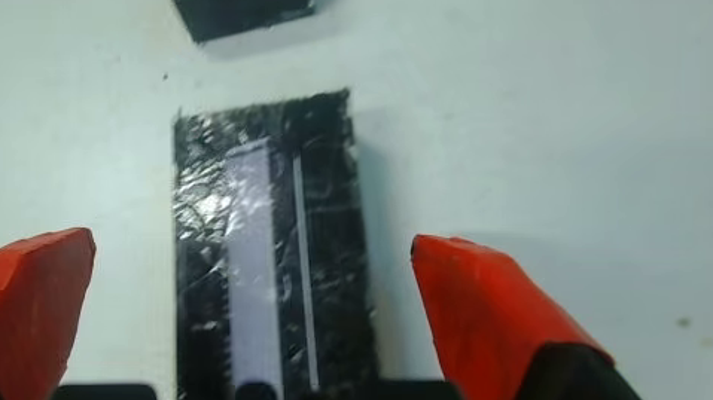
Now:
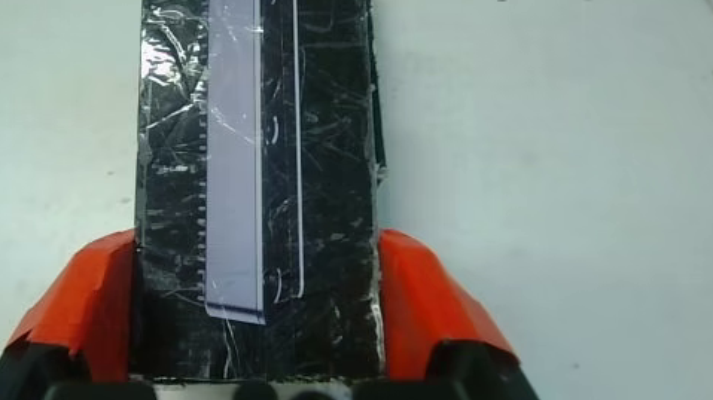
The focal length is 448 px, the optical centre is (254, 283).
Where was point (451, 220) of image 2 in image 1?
[396, 0]
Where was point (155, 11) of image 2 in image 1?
moved
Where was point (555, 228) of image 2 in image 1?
out of view
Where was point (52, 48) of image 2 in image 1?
out of view
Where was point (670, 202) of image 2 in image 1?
out of view
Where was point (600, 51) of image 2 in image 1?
out of view
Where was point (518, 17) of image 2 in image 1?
out of view
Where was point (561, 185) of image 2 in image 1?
out of view
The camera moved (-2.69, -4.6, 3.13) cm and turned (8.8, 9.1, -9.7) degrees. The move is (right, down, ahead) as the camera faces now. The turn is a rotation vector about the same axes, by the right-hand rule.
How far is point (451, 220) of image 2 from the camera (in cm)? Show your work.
Match in image 1: (396, 0)
Lens distortion: small
With the camera's turn undone = (396, 0) rotated by (-8.8, -9.1, 9.7) degrees = (348, 116)
Parallax in y = 116 − 220 = -104 px
Pixels from centre = 116 − 283 = -167 px
Depth = (focal length × move down − pixels from centre × move ahead) ÷ parallax = (448 × (-4.6) − (-167) × 3.13) ÷ (-104) = (-2060.8 − (-522.71)) ÷ (-104) = -1538.09 ÷ (-104) = 14.8 cm
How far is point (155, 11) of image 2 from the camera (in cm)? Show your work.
Match in image 1: it moved, so can't triangulate
Estimated depth ≈ 12.7 cm
